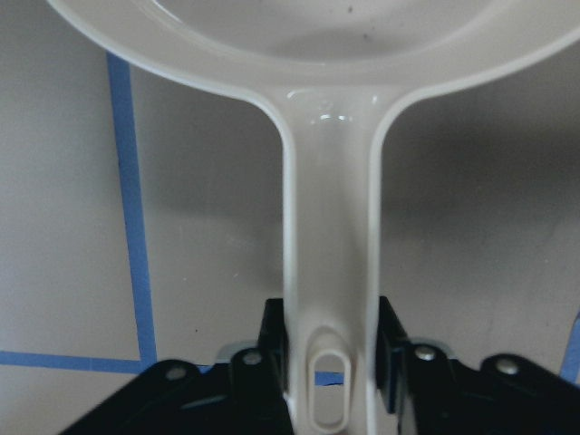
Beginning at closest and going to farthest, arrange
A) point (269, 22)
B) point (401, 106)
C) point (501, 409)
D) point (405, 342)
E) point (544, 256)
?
point (501, 409)
point (405, 342)
point (401, 106)
point (269, 22)
point (544, 256)

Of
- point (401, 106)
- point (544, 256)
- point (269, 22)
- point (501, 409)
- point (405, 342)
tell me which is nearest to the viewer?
point (501, 409)

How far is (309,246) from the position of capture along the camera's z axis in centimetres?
15.8

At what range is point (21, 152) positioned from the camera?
205 mm

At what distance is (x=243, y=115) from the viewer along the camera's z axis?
0.20m

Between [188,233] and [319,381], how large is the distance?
109 millimetres

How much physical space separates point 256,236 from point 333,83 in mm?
90

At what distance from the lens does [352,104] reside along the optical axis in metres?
0.15

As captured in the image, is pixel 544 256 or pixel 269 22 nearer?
pixel 269 22

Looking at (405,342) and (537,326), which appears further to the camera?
(537,326)

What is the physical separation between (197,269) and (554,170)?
0.18 metres

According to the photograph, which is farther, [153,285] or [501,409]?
[153,285]

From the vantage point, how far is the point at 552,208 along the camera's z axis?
8.10 inches

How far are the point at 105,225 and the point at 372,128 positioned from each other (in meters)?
0.14

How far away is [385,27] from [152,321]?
189 mm

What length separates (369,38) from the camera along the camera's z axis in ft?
0.59

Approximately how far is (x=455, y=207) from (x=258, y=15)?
126 mm

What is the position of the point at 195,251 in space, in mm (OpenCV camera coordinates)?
(-53, 18, 220)

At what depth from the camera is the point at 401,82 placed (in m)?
0.15

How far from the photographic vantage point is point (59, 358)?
0.25 m

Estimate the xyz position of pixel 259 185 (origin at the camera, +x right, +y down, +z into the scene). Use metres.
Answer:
(-0.018, -0.015, 0.206)

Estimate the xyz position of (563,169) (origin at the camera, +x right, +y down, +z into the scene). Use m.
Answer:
(0.125, -0.022, 0.199)

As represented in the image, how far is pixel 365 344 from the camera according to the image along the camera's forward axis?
14.2 centimetres
